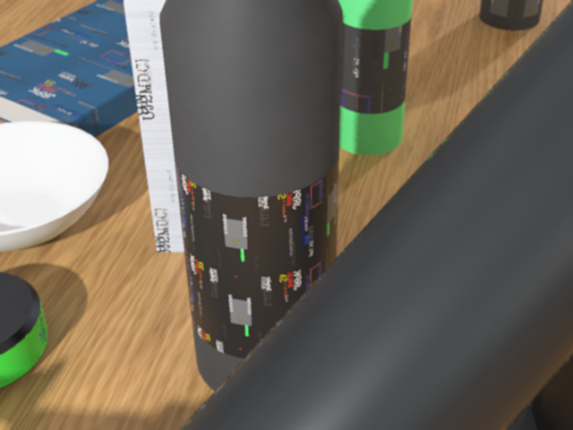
Query: am i right that pixel (209,377) is further from camera than pixel (522,236)
(Y/N)
Result: Y
Query: Need depth of pixel (300,90) from the camera. (in meters) Round it.
Result: 0.40
Query: How far off is pixel (65,0) from whoever took this picture (meters)? Round it.
Result: 1.01
Query: What's the depth of pixel (57,6) in this frame (meters)? Round it.
Result: 0.99
Query: How distant is pixel (522,236) from pixel (510,135) (meters)? Round it.
Result: 0.03
Query: Looking at this photo, what's the depth of pixel (510,135) (meters)? Round it.
Result: 0.23
